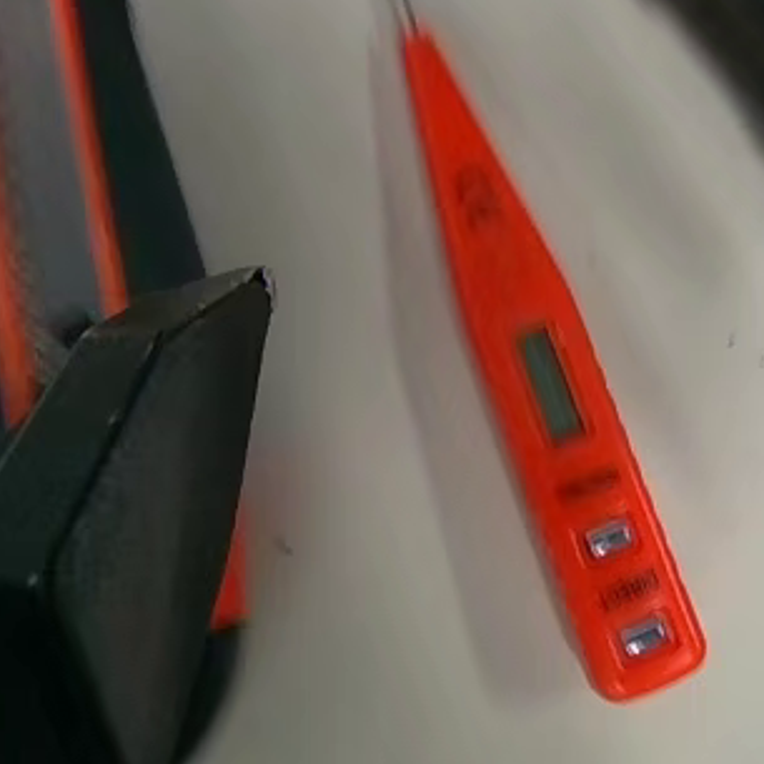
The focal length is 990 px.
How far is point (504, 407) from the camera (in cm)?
14.2
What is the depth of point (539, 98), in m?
0.154
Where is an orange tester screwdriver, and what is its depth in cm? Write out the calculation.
Location: (602, 537)
Endpoints: (472, 342), (576, 303)
Apparent size = √((576 − 472)² + (342 − 303)²) = 111 px
Actual size ≈ 1.6 cm
Depth = focal length × actual size / apparent size = 990 × 1.6 / 111 = 14.3 cm
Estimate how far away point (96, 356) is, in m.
0.074
